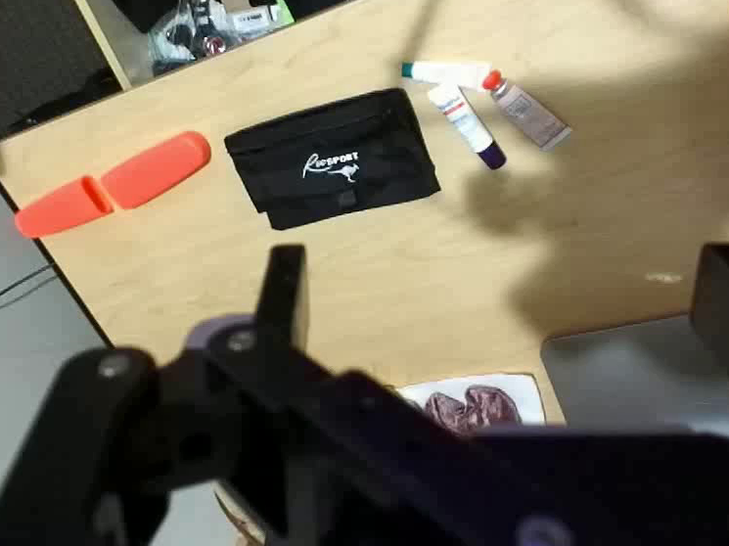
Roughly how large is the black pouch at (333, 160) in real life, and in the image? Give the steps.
Physical size ≈ 16.6 cm
Opposite edges: (244, 183), (422, 138)
Size in pixels = sqrt((422 - 244)^2 + (183 - 138)^2) = 184 px
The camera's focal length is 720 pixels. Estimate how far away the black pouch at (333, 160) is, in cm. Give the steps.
Depth = focal length * physical size / size in pixels = 720 * 16.6 / 184 = 65.0 cm
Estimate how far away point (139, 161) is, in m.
0.666
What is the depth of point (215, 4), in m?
0.802
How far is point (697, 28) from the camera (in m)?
0.520
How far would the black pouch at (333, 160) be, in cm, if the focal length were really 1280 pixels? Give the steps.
Depth = focal length * physical size / size in pixels = 1280 * 16.6 / 184 = 115.5 cm
